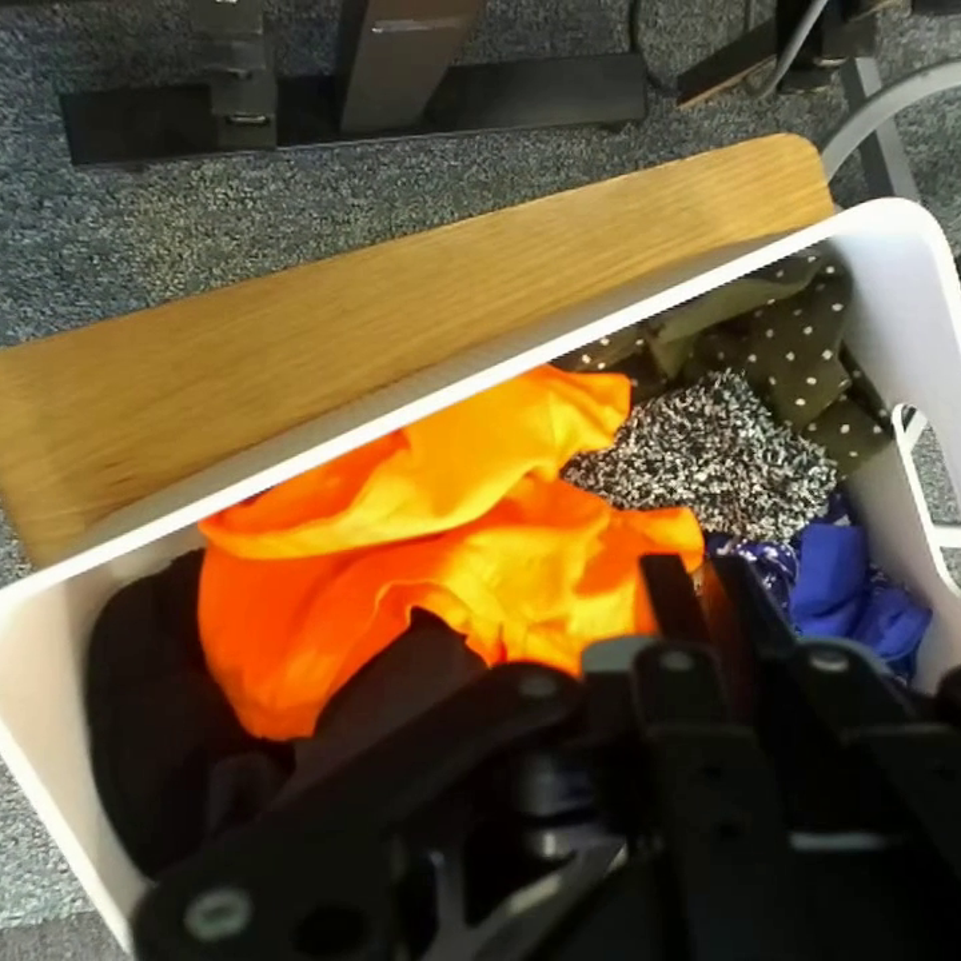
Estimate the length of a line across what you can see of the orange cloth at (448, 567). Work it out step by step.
True size ≈ 18.7 cm
Edge pixels: (214, 674), (600, 499)
Size in the image = √((600 − 214)² + (674 − 499)²) = 424 px
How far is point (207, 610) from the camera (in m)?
0.428
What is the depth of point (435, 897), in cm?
10.2
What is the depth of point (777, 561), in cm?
49.4
